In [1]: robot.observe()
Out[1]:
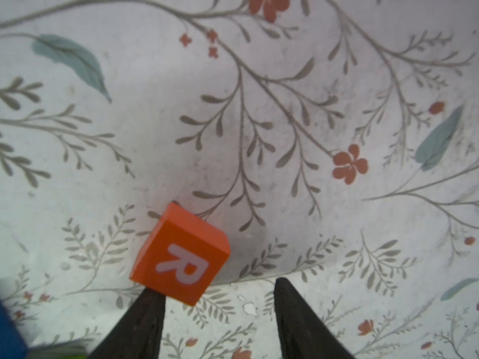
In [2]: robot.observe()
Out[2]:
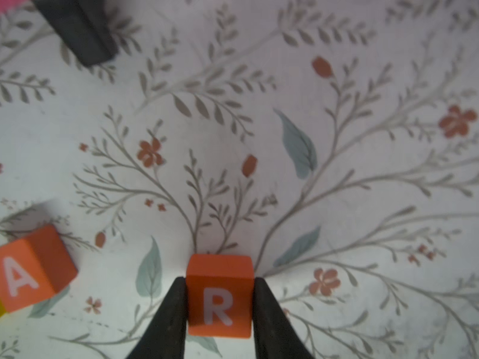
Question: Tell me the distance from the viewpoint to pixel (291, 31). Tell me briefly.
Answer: About 88 mm from the camera.

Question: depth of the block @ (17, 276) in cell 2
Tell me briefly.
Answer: About 85 mm from the camera.

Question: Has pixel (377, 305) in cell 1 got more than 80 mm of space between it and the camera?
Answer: Yes

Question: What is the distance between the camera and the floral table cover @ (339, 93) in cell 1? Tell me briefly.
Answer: 93 mm.

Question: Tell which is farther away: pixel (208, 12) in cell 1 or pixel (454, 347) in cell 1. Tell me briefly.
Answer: Farther: pixel (454, 347) in cell 1

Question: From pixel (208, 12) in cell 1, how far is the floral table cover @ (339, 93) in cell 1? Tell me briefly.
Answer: Roughly 63 mm in a straight line.

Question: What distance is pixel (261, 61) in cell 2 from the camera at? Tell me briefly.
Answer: It's 89 mm away.

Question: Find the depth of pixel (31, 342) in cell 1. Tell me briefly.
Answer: 85 mm, roughly.

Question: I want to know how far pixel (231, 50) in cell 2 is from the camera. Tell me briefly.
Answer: 88 mm, roughly.

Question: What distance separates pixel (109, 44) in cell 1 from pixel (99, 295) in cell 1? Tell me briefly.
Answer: They're about 99 mm apart.

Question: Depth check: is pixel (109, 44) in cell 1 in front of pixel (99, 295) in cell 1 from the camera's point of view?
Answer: Yes

